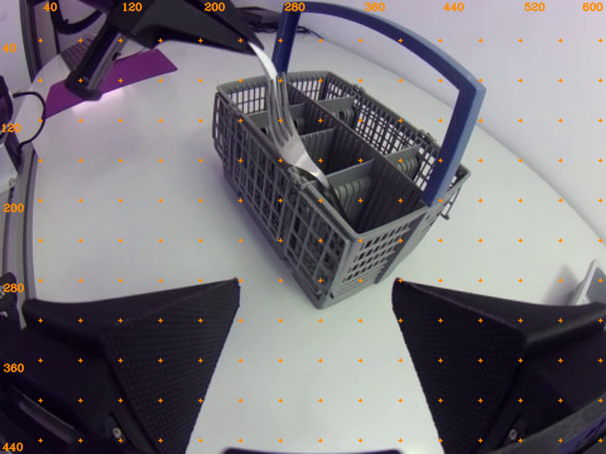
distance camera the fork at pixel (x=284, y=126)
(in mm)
About 176 millimetres
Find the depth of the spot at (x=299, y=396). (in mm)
About 201 millimetres
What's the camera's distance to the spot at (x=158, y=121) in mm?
About 408 millimetres
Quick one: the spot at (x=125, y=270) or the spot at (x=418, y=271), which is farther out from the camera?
The spot at (x=418, y=271)
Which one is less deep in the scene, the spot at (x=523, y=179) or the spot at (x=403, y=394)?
The spot at (x=403, y=394)
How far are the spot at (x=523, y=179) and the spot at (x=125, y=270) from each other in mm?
About 689 millimetres
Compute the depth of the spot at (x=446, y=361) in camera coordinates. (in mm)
About 66 millimetres
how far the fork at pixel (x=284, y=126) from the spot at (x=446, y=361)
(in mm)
About 159 millimetres
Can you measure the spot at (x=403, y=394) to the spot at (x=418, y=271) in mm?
About 135 millimetres
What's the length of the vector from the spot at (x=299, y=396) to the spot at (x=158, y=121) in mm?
About 439 millimetres
